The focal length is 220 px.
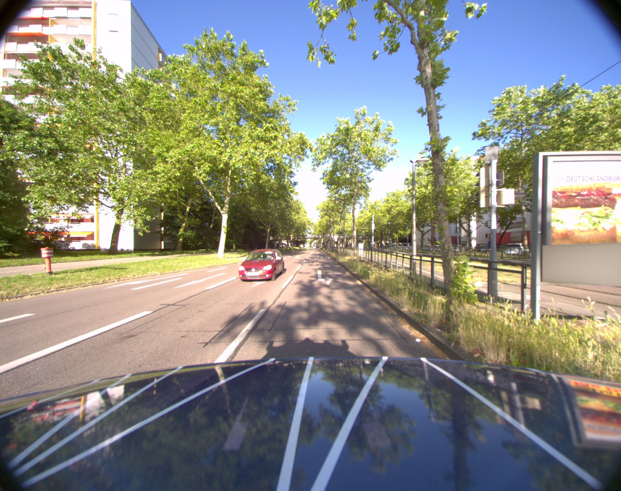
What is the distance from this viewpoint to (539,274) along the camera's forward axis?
3226 millimetres

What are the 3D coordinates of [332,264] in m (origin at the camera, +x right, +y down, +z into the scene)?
(1.74, 1.40, 18.69)

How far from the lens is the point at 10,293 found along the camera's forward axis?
7536mm

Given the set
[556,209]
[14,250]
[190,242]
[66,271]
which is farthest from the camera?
[190,242]

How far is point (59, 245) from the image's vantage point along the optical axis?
1795cm

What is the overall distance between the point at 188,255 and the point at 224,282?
16797mm

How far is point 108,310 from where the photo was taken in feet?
20.8

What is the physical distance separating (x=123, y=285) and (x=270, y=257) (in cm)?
694

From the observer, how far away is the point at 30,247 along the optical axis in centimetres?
1520

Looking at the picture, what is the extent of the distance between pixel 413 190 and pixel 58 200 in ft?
68.1

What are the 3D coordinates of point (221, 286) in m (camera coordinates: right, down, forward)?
(-3.98, 1.71, 9.57)

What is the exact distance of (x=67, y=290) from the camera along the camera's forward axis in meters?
8.75

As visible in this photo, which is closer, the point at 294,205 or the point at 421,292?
the point at 421,292

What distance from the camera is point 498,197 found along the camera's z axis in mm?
5510

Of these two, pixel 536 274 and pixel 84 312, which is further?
pixel 84 312

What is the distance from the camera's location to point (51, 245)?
16.7 meters

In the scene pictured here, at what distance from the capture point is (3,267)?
1199cm

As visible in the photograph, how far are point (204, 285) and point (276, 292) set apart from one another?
13.4ft

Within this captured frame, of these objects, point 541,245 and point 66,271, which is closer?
point 541,245

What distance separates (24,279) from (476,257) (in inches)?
1128

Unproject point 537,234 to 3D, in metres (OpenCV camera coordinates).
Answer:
(3.38, -0.20, 3.26)

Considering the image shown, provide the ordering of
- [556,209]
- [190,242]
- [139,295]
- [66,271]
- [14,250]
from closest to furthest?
[556,209]
[139,295]
[66,271]
[14,250]
[190,242]

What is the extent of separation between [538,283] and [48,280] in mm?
15935
